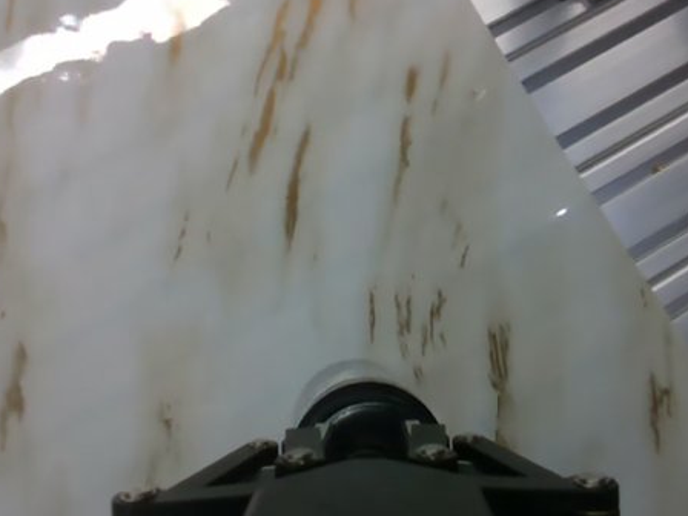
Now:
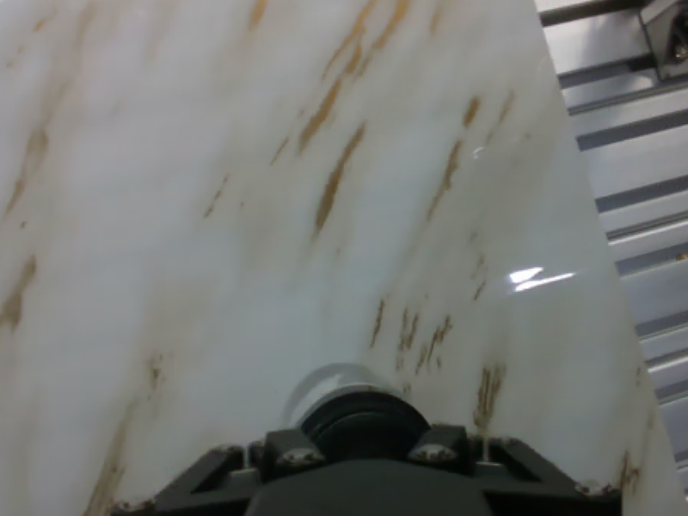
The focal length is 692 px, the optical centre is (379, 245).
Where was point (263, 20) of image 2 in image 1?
[182, 51]
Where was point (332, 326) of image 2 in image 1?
[329, 330]
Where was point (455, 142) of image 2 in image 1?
[402, 118]
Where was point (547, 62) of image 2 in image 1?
[473, 15]
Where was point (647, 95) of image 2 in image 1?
[584, 20]
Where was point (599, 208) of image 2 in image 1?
[562, 144]
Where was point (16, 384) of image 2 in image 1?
[39, 468]
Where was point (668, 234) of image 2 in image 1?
[639, 150]
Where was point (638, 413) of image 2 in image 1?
[654, 336]
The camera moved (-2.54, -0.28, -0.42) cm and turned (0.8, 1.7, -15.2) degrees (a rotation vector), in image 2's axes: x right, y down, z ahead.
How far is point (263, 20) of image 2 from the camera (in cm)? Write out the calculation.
In image 1: (182, 51)
Lens distortion: small
With the camera's turn undone = (182, 51) rotated by (-0.8, -1.7, 15.2) degrees = (218, 12)
Disparity in x = 218 - 263 = -45 px
Pixels from centre = 218 - 379 = -161 px
Depth = (focal length × move right - pixels from centre × move ahead) / disparity = (692 × (-2.54) - (-161) × (-0.42)) / (-45) = (-1757.68 - 67.62) / (-45) = -1825.3 / (-45) = 40.6 cm
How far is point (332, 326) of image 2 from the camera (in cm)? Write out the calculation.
In image 1: (329, 330)
Lens distortion: small
With the camera's turn undone = (329, 330) rotated by (-0.8, -1.7, 15.2) degrees = (287, 321)
Disparity in x = 287 - 332 = -45 px
Pixels from centre = 287 - 379 = -92 px
Depth = (focal length × move right - pixels from centre × move ahead) / disparity = (692 × (-2.54) - (-92) × (-0.42)) / (-45) = (-1757.68 - 38.64) / (-45) = -1796.32 / (-45) = 39.9 cm
